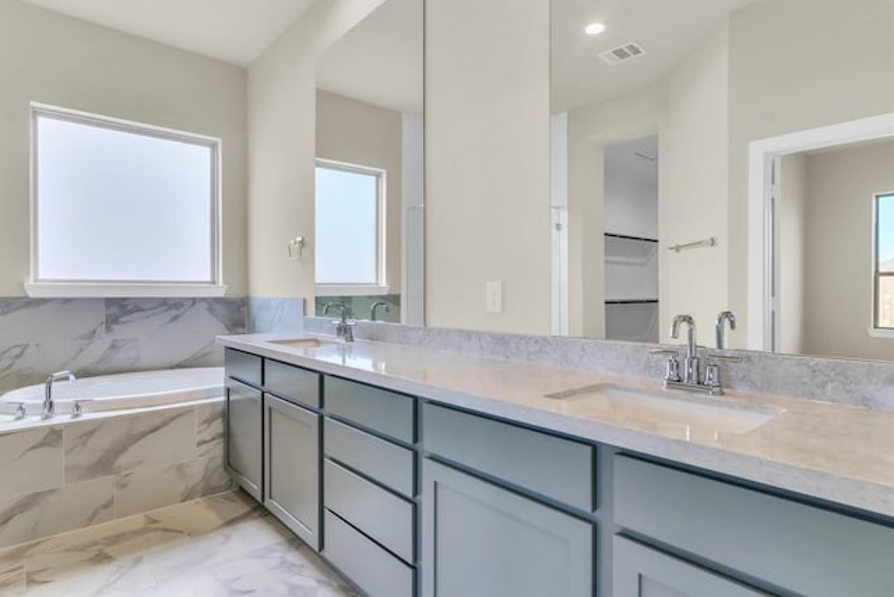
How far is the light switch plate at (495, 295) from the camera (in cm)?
190.3
